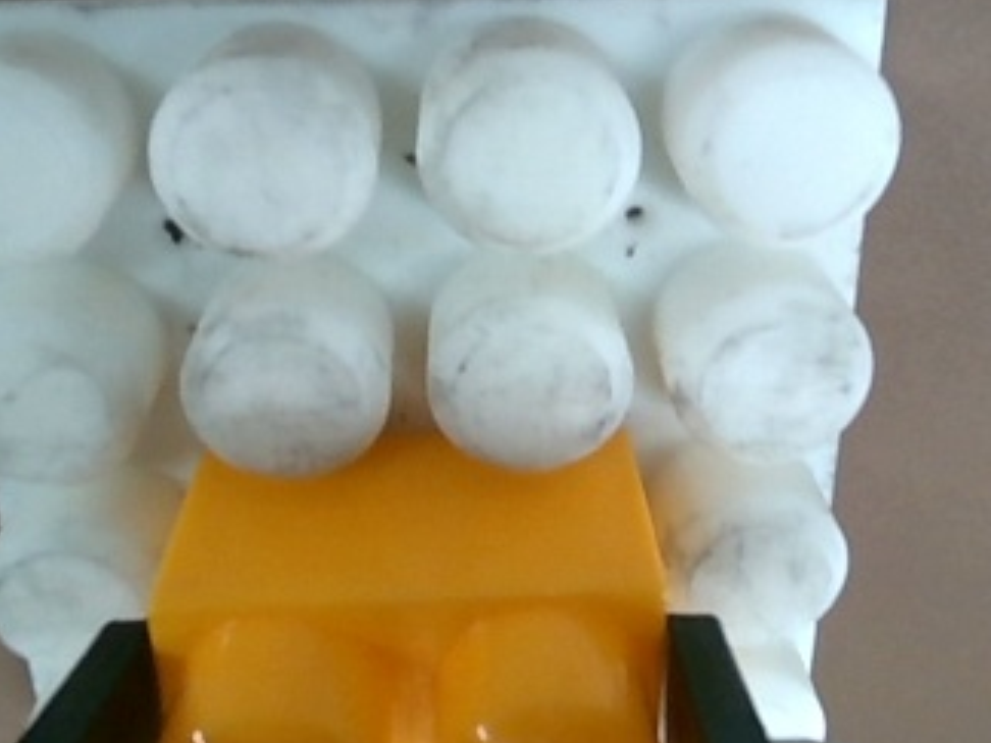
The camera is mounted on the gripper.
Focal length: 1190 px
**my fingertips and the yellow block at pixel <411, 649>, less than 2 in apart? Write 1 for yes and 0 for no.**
1

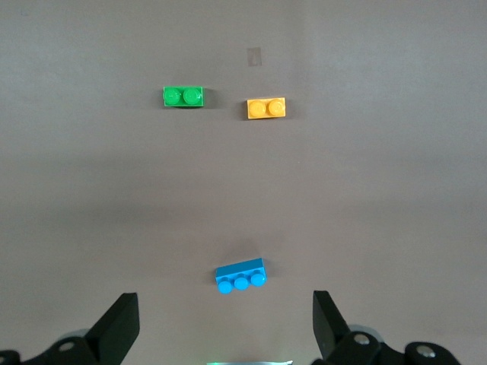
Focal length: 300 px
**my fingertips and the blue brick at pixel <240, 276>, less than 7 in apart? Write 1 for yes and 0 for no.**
0

